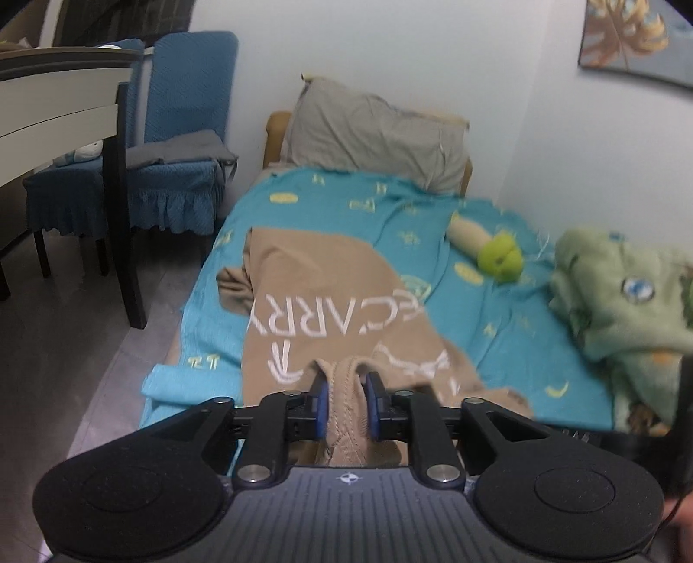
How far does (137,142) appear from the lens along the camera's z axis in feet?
3.598

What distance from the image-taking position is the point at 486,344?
1.372 feet

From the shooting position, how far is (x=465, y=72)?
1.044m

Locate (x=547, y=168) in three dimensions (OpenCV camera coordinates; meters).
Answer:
(0.795, -0.538, 1.049)

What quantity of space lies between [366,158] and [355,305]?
34.38 inches

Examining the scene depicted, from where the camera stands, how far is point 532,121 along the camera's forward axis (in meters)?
1.090

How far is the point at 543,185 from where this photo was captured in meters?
1.082

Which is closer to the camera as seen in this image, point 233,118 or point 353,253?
point 353,253

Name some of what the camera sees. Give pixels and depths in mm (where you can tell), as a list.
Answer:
- pale green blanket (620,295): 384 mm
- grey pillow (373,130): 1026 mm
- teal bedsheet (498,329): 457 mm
- table (56,100)

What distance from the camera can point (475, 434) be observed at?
0.079 m

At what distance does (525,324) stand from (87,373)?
108.6 cm

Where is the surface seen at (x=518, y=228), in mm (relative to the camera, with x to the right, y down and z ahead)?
(596, -264, 1022)

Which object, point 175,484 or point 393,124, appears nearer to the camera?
point 175,484

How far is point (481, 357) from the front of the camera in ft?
1.294

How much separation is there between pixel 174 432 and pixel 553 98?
151.7cm

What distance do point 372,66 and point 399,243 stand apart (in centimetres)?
90.2

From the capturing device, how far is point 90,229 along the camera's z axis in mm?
888

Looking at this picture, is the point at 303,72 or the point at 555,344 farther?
the point at 303,72
